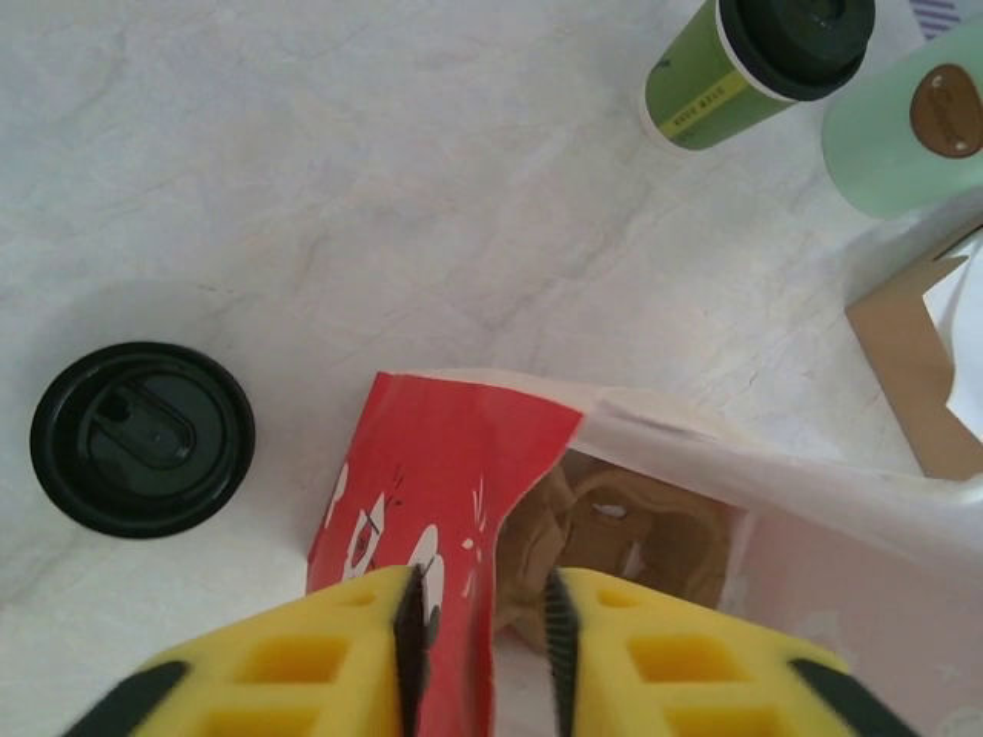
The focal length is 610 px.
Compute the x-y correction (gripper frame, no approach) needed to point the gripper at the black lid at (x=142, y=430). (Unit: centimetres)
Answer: 16.1cm left / 7.7cm down
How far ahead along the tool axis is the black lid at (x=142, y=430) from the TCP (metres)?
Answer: 0.173m
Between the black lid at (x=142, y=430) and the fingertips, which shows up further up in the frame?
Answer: the black lid at (x=142, y=430)
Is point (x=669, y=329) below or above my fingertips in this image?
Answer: above
